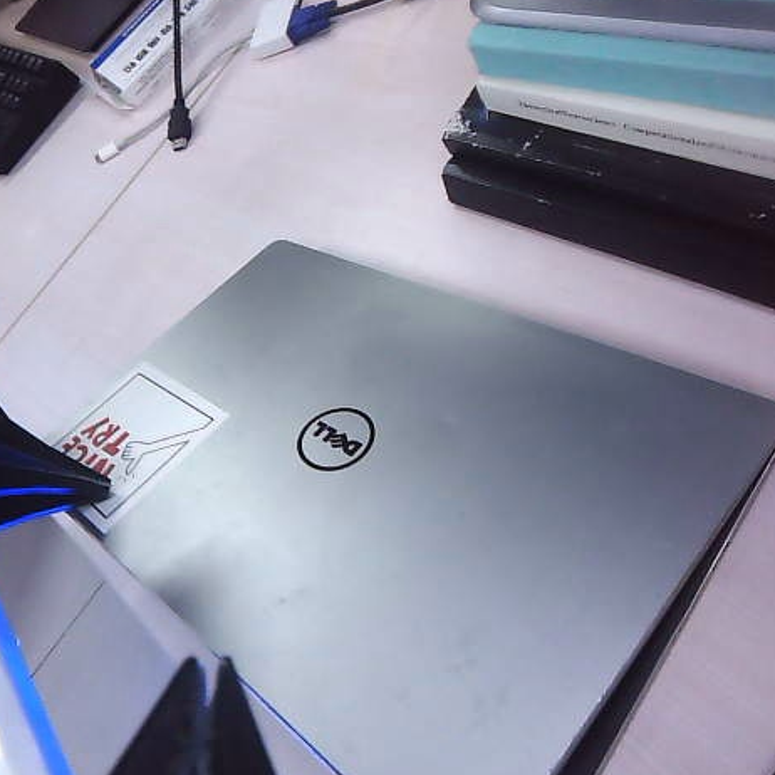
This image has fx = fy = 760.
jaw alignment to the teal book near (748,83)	19 cm to the right; 2 cm up
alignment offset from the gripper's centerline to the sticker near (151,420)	9 cm to the left; 20 cm down
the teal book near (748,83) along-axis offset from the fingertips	27 cm
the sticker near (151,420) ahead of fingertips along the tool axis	34 cm
